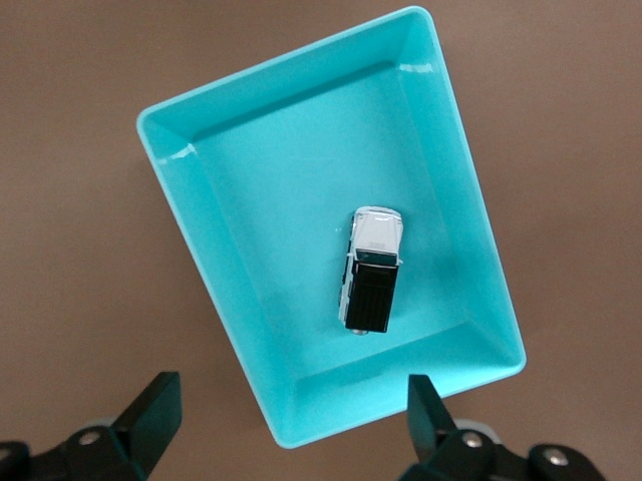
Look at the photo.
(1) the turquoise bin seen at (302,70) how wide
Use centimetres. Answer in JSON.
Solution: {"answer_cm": 24}
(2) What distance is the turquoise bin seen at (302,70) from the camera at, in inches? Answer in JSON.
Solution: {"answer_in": 13}
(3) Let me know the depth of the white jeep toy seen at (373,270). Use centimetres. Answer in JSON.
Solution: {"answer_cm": 38}
